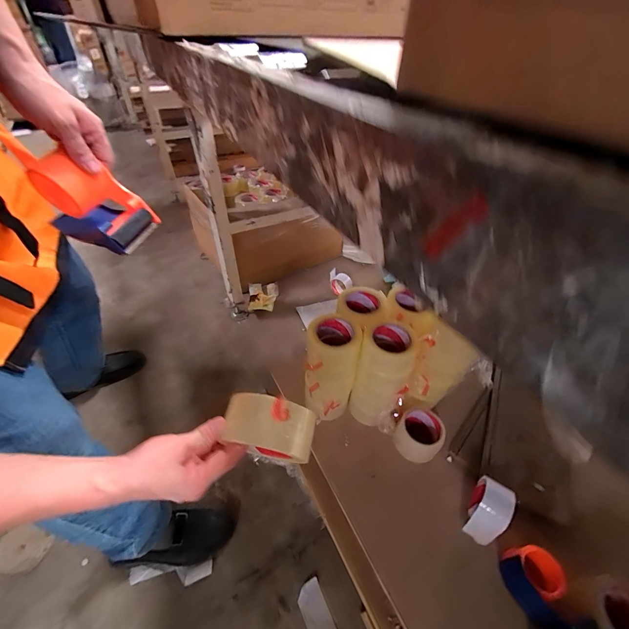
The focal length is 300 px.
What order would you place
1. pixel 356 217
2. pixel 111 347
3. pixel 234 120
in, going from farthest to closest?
pixel 111 347 > pixel 234 120 > pixel 356 217

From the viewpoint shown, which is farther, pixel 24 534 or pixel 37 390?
pixel 24 534

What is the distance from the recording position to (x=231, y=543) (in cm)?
67.0

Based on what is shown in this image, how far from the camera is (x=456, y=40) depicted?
0.185 meters

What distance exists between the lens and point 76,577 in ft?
2.030

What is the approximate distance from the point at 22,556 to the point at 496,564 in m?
0.970

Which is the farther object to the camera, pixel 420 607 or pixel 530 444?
pixel 530 444

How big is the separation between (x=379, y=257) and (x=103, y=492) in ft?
1.083

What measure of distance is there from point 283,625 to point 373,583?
211 millimetres

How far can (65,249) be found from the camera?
21.91 inches

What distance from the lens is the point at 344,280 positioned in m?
1.260

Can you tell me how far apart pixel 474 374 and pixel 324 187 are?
0.753 m

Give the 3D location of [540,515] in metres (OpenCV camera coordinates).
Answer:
(0.443, 0.394, 0.591)

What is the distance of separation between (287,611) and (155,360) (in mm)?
772

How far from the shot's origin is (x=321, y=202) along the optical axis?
0.298 metres

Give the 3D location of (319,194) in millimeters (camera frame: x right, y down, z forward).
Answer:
(5, -118, 296)

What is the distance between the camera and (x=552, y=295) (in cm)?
14.0

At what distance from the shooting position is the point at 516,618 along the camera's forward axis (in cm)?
50.6

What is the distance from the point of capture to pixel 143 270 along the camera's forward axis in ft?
4.275

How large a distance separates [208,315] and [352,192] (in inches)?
40.50

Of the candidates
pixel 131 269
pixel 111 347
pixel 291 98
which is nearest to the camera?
pixel 291 98

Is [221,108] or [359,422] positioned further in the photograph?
[359,422]

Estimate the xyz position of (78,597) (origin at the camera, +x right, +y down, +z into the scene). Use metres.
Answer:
(-0.474, 0.568, 0.607)
